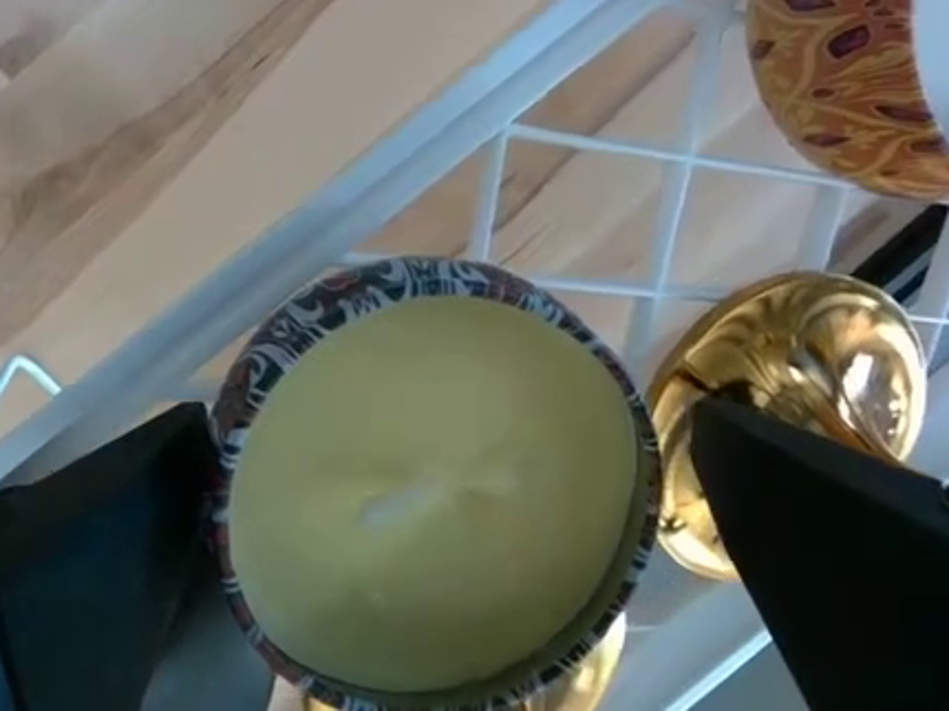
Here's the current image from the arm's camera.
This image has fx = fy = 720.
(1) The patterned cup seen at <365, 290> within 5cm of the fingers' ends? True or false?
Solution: true
